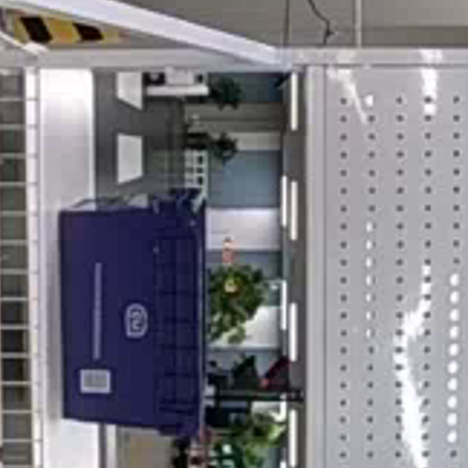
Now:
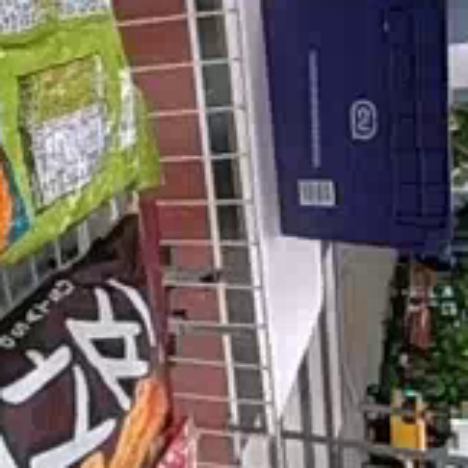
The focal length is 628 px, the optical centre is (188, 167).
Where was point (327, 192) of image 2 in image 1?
[104, 380]
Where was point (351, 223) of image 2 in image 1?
[123, 408]
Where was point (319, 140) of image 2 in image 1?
[99, 335]
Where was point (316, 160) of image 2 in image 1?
[96, 353]
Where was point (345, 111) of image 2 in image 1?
[121, 312]
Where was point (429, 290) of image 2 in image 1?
[209, 448]
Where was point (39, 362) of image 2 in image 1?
out of view
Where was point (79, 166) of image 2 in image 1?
out of view
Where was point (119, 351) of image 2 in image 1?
out of view
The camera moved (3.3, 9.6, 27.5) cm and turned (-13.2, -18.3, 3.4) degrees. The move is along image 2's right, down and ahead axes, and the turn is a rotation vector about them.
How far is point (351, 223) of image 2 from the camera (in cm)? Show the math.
In image 1: (123, 408)
Lens distortion: small
With the camera's turn undone = (123, 408) rotated by (13.2, 18.3, -3.4) degrees = (334, 253)
Shift in y = 253 - 223 = 30 px
Pixels from centre = 253 - 167 = 86 px
Depth = (focal length * move down - pixels from centre * move ahead) / shift = (628 * 9.6 - 86 * 27.5) / 30 = (6028.8 - 2365) / 30 = 3663.8 / 30 = 122.1 cm
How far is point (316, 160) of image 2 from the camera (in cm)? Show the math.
In image 1: (96, 353)
Lens distortion: small
With the camera's turn undone = (96, 353) rotated by (13.2, 18.3, -3.4) degrees = (305, 202)
Shift in y = 202 - 160 = 42 px
Pixels from centre = 202 - 167 = 35 px
Depth = (focal length * move down - pixels from centre * move ahead) / shift = (628 * 9.6 - 35 * 27.5) / 42 = (6028.8 - 962.5) / 42 = 5066.3 / 42 = 120.6 cm
